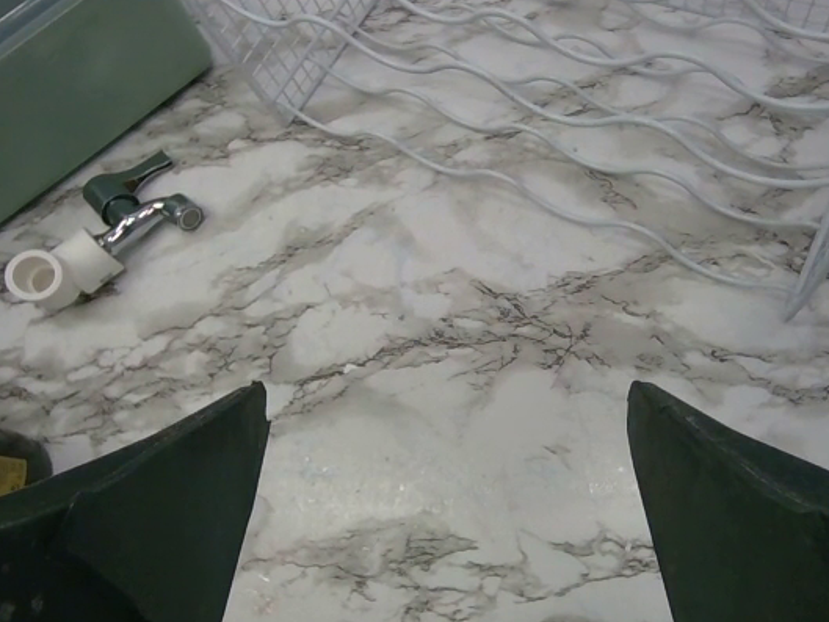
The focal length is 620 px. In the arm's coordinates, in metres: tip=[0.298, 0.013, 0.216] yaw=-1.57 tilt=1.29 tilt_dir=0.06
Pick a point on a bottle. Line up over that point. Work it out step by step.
Bottle: at (5, 462)
Going straight down, the gripper lands at: (532, 502)
Error right in the image ≈ -0.306 m
Error up in the image ≈ 0.026 m
Image right, in the arm's axes = (cos(yaw), sin(yaw)) = (cos(-1.57), sin(-1.57)) = (0.001, -1.000)
Image up, in the arm's axes = (-sin(yaw), cos(yaw)) = (1.000, 0.001)
Move = error right · image right + error up · image up = -0.306 · (0.001, -1.000) + 0.026 · (1.000, 0.001) = (0.026, 0.306) m
Target = tip + move = (0.298, 0.013) + (0.026, 0.306) = (0.324, 0.319) m
Length of the move = √(0.026² + 0.306²) = 0.307 m
Lined up to begin with (within 0.02 m)? 0.307 ≥ 0.02, so no
